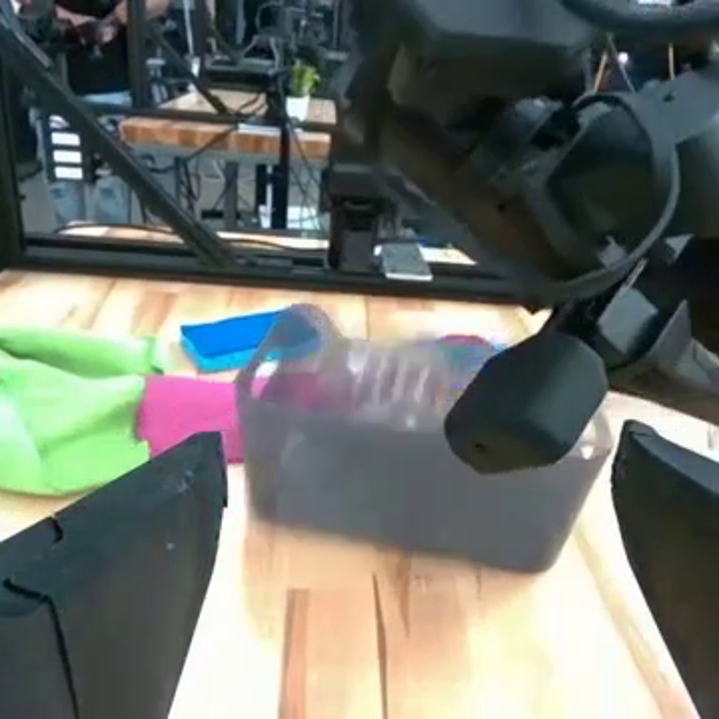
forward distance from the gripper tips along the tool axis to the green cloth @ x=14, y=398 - 29 cm
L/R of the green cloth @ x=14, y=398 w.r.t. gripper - left
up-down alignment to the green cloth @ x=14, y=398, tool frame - down: 12 cm
